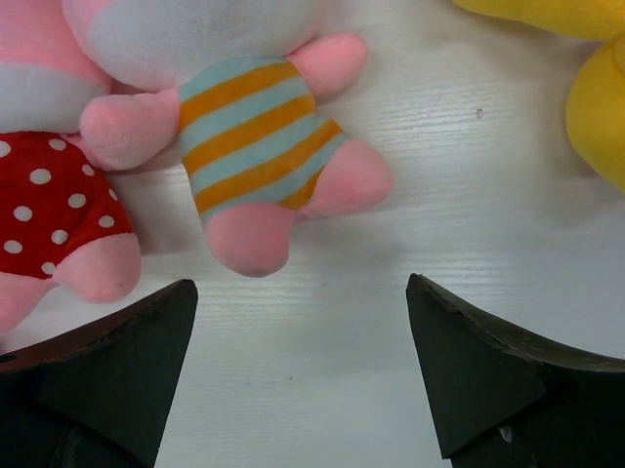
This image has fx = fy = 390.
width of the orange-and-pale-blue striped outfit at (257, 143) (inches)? 2.9 in
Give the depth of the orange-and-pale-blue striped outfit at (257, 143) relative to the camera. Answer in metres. 0.169 m
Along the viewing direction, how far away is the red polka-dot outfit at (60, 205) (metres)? 0.190 m
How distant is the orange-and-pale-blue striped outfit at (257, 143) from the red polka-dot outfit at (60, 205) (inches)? 4.2 in
